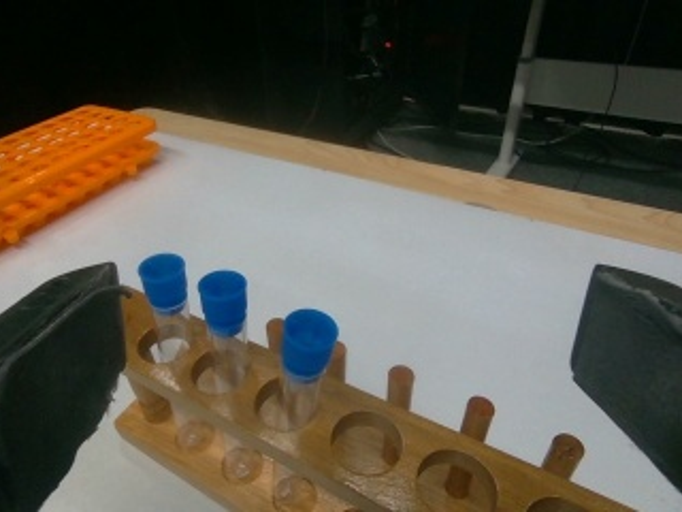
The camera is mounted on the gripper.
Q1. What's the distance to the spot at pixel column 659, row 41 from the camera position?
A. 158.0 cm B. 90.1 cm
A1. A.

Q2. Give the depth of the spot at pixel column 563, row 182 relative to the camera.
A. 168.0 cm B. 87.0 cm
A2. A.

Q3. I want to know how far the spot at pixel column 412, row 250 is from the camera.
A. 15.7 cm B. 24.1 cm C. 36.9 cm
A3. C.

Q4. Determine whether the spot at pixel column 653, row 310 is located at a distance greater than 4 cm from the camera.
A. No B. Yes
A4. B.

